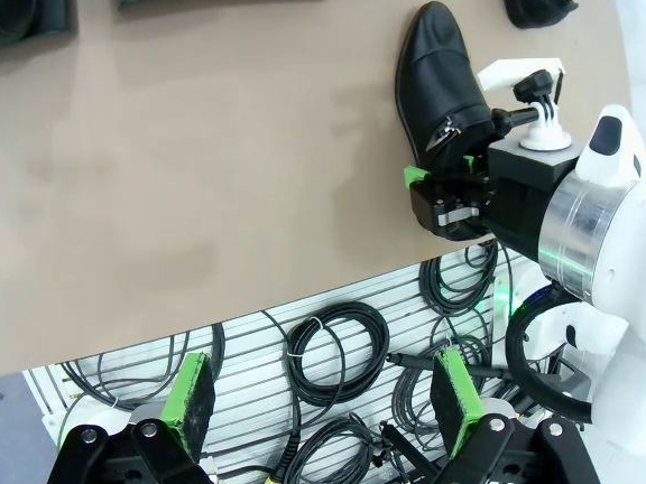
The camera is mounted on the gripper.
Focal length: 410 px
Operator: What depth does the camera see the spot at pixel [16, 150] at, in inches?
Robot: Its depth is about 11.7 inches.
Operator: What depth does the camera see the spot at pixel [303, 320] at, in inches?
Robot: Its depth is about 23.7 inches.
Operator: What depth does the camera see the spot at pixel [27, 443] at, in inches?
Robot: Its depth is about 43.2 inches.
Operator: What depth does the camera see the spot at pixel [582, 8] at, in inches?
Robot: Its depth is about 21.2 inches.
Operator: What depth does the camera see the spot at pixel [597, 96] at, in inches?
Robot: Its depth is about 23.0 inches.
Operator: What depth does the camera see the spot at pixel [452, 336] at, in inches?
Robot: Its depth is about 28.6 inches.
